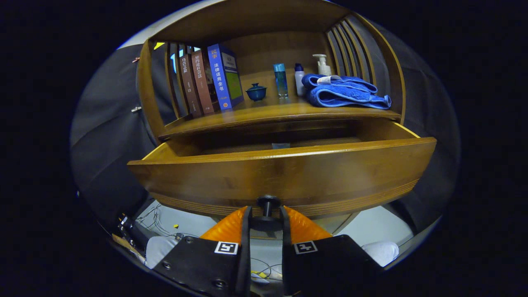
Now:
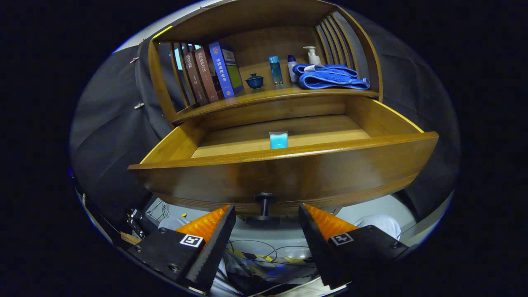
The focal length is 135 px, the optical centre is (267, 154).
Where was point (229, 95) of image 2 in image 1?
[226, 107]
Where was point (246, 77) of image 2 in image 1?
[246, 87]
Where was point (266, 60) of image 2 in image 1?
[270, 67]
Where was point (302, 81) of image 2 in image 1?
[315, 95]
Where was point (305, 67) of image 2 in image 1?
[318, 79]
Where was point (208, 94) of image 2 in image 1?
[203, 105]
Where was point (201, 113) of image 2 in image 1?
[192, 129]
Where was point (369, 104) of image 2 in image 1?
[388, 126]
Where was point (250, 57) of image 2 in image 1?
[253, 64]
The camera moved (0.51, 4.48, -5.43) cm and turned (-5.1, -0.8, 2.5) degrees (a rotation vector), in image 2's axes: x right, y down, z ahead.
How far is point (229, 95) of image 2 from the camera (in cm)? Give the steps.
Same point in image 1: (226, 107)
Lens distortion: too large to triangulate
Depth ≈ 42.2 cm
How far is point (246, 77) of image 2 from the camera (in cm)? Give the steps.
Same point in image 1: (246, 87)
Lens distortion: too large to triangulate
Depth ≈ 50.4 cm
